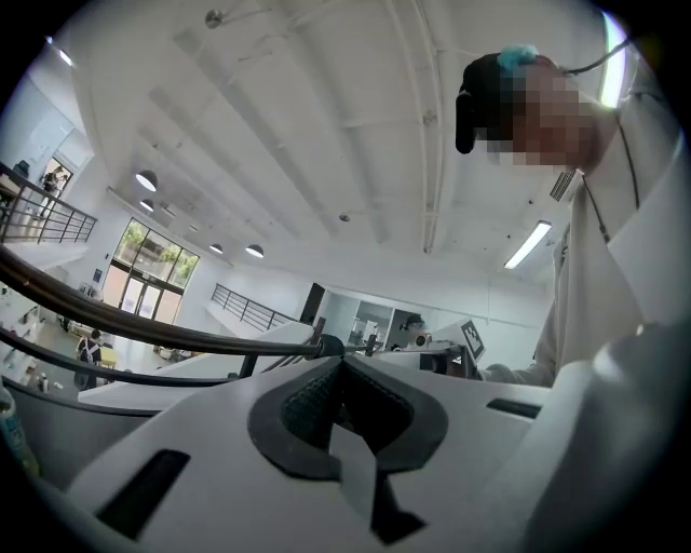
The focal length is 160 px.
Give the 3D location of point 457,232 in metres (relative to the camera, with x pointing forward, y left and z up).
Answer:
(2.652, -2.208, 0.806)

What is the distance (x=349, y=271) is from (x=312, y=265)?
1.147 metres

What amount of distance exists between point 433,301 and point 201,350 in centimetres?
349.5

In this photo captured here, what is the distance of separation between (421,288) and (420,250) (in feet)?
3.161

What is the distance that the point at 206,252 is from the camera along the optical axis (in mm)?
5548

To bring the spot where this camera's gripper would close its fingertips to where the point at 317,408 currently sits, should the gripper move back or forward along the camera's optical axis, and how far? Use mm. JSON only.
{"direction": "back", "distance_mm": 36}

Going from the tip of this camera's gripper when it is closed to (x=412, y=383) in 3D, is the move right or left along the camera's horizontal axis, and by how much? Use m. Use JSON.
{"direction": "right", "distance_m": 0.027}

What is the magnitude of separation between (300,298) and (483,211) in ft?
14.923

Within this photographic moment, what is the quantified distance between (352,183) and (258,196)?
8.325 feet

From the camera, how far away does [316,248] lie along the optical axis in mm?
4714

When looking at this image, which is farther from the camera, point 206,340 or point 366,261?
point 366,261

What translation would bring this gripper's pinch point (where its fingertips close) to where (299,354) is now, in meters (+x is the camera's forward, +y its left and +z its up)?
(0.893, 0.281, -0.478)

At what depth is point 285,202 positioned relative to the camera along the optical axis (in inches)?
151.66

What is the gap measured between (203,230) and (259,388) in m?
7.423

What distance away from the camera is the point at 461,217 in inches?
91.45

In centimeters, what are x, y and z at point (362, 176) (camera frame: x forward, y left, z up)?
(247.9, -36.1, 166.0)

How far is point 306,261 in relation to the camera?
4678mm

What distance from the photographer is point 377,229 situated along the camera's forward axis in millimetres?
3533

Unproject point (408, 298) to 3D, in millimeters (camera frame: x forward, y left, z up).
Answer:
(3229, -1416, -491)

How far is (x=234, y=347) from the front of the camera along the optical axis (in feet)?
1.931

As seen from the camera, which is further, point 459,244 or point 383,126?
point 459,244

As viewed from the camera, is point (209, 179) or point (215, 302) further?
point (215, 302)

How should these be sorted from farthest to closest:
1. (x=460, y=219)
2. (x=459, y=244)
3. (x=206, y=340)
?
(x=459, y=244)
(x=460, y=219)
(x=206, y=340)

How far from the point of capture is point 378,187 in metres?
2.647

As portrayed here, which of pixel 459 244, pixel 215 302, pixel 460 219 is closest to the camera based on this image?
pixel 460 219

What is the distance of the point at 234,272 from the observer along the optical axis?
5.947 metres

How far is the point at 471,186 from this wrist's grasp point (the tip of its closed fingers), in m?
2.808
